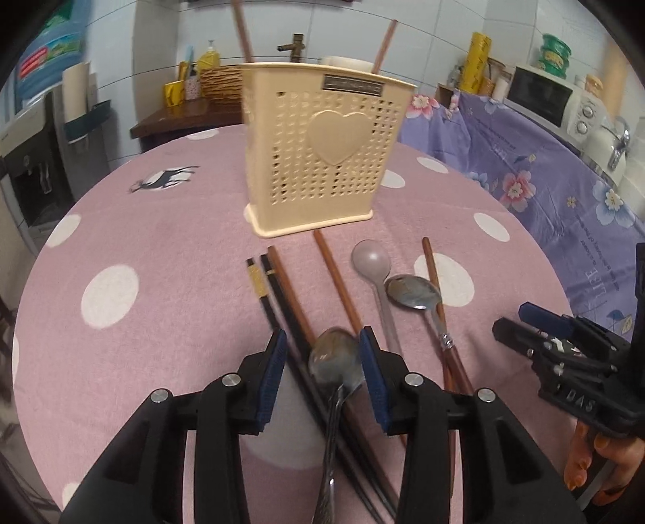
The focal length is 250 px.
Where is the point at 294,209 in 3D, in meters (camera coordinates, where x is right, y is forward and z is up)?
(-0.026, 0.221, 0.056)

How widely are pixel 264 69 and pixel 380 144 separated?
0.124 meters

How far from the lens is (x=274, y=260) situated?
204 mm

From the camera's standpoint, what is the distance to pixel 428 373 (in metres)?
0.158

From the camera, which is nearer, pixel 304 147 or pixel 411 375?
pixel 411 375

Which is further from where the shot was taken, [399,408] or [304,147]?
[304,147]

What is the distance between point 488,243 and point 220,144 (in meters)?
0.467

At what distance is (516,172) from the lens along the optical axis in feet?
1.968

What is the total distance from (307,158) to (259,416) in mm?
179

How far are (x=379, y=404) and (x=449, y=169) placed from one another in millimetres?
532

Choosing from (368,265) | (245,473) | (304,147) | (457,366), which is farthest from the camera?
(368,265)

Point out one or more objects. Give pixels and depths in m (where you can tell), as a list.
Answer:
- metal spoon (413, 292): 0.191 m
- cream perforated utensil holder (322, 157): 0.188 m
- water dispenser (36, 161)
- microwave (544, 94)
- pale plastic spoon (372, 258): 0.212 m
- purple flowered cloth (524, 161)

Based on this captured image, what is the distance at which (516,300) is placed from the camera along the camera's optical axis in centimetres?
22.0

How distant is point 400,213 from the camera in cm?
29.1

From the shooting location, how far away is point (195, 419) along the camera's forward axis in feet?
0.210

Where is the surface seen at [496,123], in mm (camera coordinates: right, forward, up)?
(676, 654, 575)

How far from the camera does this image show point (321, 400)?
13.7cm

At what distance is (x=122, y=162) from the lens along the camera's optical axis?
61.7 cm
